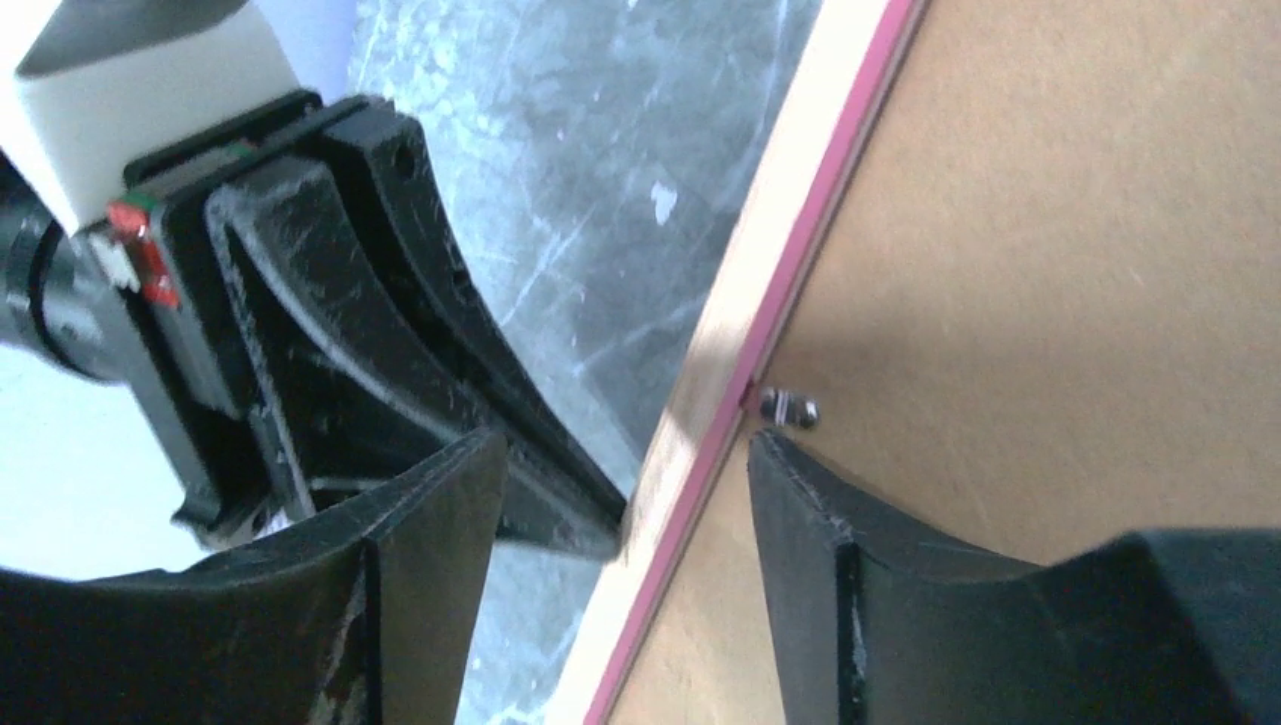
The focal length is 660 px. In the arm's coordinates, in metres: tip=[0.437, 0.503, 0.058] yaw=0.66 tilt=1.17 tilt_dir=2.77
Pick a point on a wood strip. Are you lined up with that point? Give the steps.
Wood strip: pixel (851, 56)
Spot straight below the gripper: (689, 437)
Gap right in the picture ≈ 0.048 m
Gap up in the picture ≈ 0.077 m
Picture right, in the arm's axes = (cos(yaw), sin(yaw)) = (cos(0.66), sin(0.66)) = (0.790, 0.613)
Picture up, in the arm's axes = (-sin(yaw), cos(yaw)) = (-0.613, 0.790)
Move = gap right * picture right + gap up * picture up = 0.048 * (0.790, 0.613) + 0.077 * (-0.613, 0.790) = (-0.009, 0.090) m
Target = tip + move = (0.437, 0.503) + (-0.009, 0.090) = (0.428, 0.593) m
Distance to move = sqrt((-0.009)^2 + 0.090^2) = 0.090 m
Lined up (within 0.02 m)? 0.090 >= 0.02, so no
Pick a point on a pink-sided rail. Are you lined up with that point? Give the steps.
Pink-sided rail: pixel (846, 157)
Spot straight below the gripper: (689, 437)
Gap right in the picture ≈ 0.042 m
Gap up in the picture ≈ 0.059 m
Picture right, in the arm's axes = (cos(yaw), sin(yaw)) = (cos(0.66), sin(0.66)) = (0.790, 0.613)
Picture up, in the arm's axes = (-sin(yaw), cos(yaw)) = (-0.613, 0.790)
Move = gap right * picture right + gap up * picture up = 0.042 * (0.790, 0.613) + 0.059 * (-0.613, 0.790) = (-0.003, 0.072) m
Target = tip + move = (0.437, 0.503) + (-0.003, 0.072) = (0.434, 0.575) m
Distance to move = sqrt((-0.003)^2 + 0.072^2) = 0.072 m
Lined up (within 0.02 m)? 0.072 >= 0.02, so no
